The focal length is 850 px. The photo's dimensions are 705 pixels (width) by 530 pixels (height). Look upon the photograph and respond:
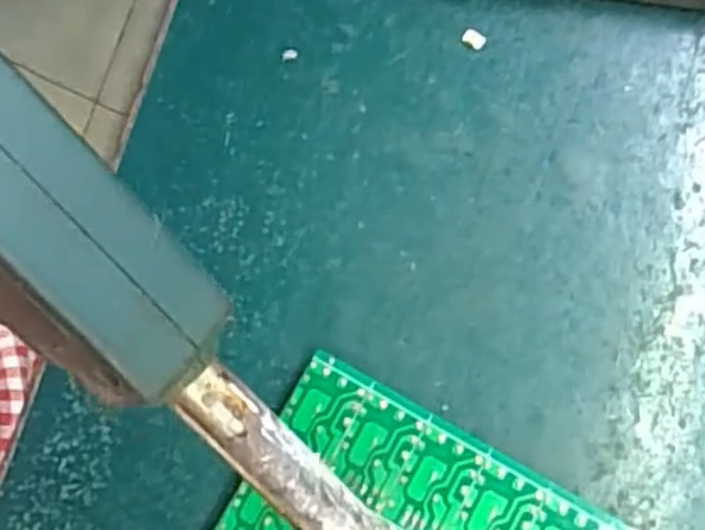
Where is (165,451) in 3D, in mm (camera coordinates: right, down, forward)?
(-56, 56, 258)

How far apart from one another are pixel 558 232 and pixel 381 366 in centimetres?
6.9

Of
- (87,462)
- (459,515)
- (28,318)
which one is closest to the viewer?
(28,318)

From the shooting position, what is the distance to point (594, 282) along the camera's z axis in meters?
0.26

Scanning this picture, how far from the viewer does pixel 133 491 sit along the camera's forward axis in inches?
10.08

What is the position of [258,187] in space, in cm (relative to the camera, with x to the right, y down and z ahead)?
(-3.0, -2.5, 27.3)

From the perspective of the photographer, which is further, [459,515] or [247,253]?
[247,253]

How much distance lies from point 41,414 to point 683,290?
19.9 centimetres

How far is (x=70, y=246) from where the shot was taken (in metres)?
0.15

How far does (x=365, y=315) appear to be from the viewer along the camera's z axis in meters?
0.26

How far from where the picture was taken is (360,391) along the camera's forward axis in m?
0.24

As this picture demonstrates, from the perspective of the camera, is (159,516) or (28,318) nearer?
(28,318)

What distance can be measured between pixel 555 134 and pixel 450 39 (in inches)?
1.84

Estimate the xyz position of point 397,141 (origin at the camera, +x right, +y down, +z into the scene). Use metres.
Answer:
(0.015, -0.040, 0.273)

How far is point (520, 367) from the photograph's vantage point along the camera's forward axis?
0.842 ft

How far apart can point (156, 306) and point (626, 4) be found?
19.7cm

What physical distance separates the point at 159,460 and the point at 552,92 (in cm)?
16.8

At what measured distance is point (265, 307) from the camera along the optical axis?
0.27 metres

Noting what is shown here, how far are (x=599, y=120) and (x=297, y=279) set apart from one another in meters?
0.11

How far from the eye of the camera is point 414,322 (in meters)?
0.26

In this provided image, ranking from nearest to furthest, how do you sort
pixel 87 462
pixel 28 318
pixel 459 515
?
pixel 28 318 → pixel 459 515 → pixel 87 462

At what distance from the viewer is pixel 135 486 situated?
0.26m

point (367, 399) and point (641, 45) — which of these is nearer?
point (367, 399)
